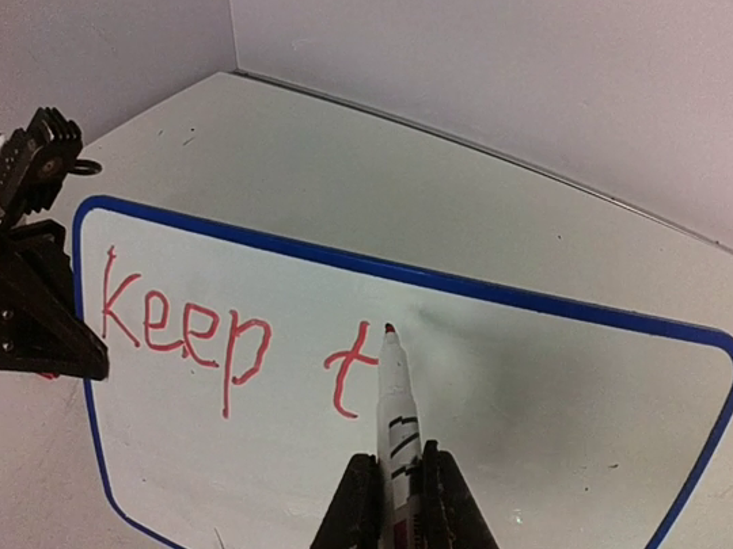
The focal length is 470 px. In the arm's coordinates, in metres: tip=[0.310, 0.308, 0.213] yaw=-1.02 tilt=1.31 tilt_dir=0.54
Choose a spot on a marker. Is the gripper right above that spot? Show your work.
Marker: at (401, 446)
Spot straight below the gripper: (409, 472)
Gap right in the image: about -0.002 m
Gap up in the image: about 0.005 m
Image right, in the arm's axes = (cos(yaw), sin(yaw)) = (cos(-1.02), sin(-1.02)) = (0.523, -0.852)
Image up, in the arm's axes = (-sin(yaw), cos(yaw)) = (0.852, 0.523)
Move = gap right * image right + gap up * image up = -0.002 * (0.523, -0.852) + 0.005 * (0.852, 0.523) = (0.003, 0.004) m
Target = tip + move = (0.310, 0.308) + (0.003, 0.004) = (0.313, 0.312) m
Distance to move = sqrt(0.003^2 + 0.004^2) = 0.005 m
Lined up (within 0.02 m)? 0.005 < 0.02, so yes
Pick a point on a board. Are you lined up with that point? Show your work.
Board: at (232, 412)
Spot straight below the gripper: (409, 472)
Gap right in the image: about -0.073 m
Gap up in the image: about 0.054 m
Image right, in the arm's axes = (cos(yaw), sin(yaw)) = (cos(-1.02), sin(-1.02)) = (0.523, -0.852)
Image up, in the arm's axes = (-sin(yaw), cos(yaw)) = (0.852, 0.523)
Move = gap right * image right + gap up * image up = -0.073 * (0.523, -0.852) + 0.054 * (0.852, 0.523) = (0.008, 0.090) m
Target = tip + move = (0.310, 0.308) + (0.008, 0.090) = (0.318, 0.398) m
Distance to move = sqrt(0.008^2 + 0.090^2) = 0.090 m
Lined up (within 0.02 m)? 0.090 >= 0.02, so no
